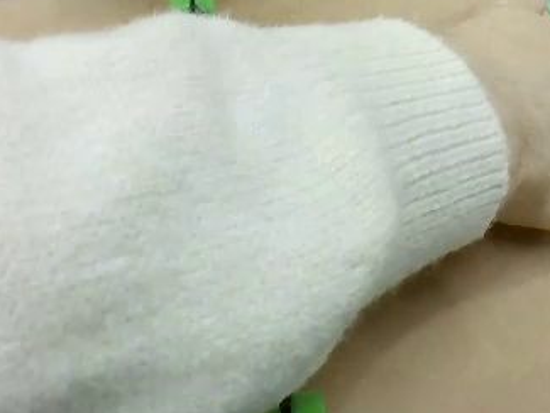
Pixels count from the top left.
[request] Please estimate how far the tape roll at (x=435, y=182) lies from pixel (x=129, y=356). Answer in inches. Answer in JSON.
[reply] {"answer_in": null}
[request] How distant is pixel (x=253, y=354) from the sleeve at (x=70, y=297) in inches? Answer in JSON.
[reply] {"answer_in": 1.3}
